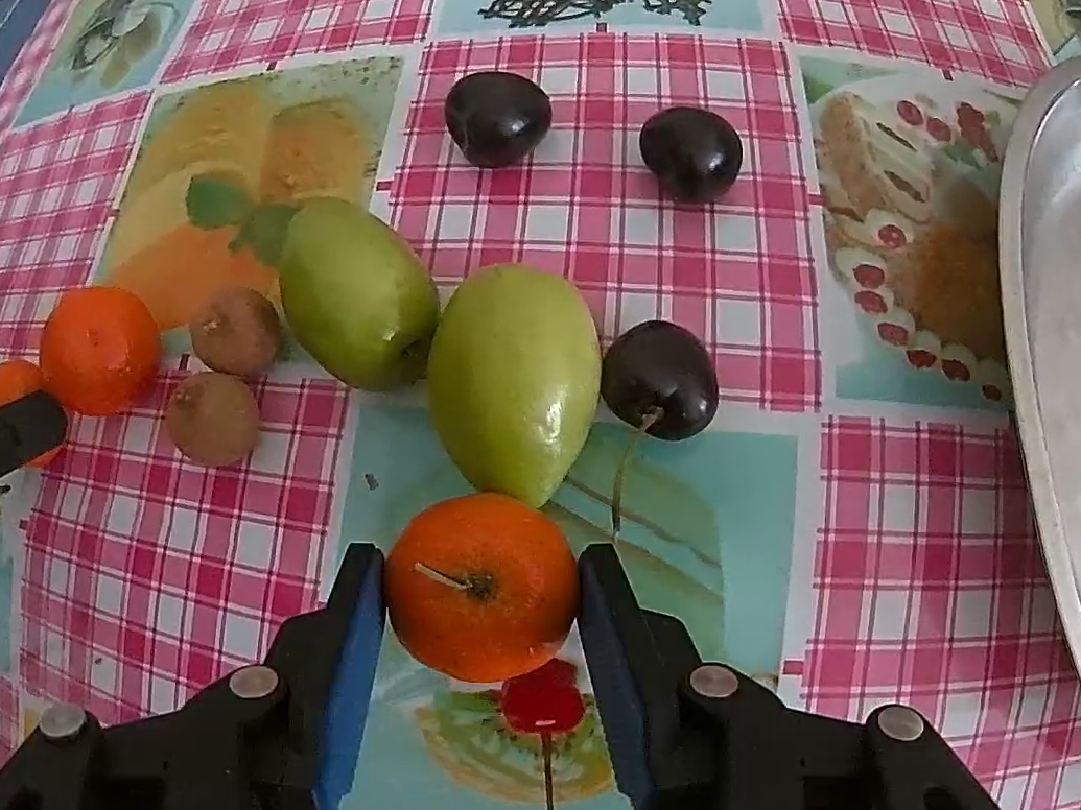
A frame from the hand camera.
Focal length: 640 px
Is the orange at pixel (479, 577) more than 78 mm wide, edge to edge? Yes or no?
no

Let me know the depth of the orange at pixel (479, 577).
About 10.6 cm from the camera.

